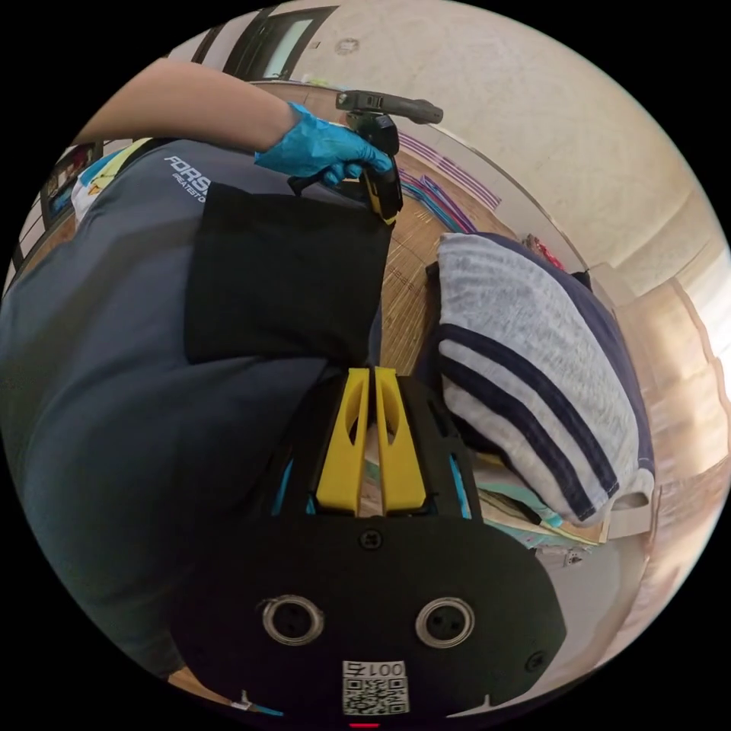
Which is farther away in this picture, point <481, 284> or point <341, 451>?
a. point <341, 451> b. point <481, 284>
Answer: b
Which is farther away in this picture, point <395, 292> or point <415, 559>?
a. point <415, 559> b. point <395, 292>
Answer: b
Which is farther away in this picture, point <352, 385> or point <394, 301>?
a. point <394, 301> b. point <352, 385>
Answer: a
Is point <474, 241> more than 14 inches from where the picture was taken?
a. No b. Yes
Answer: a
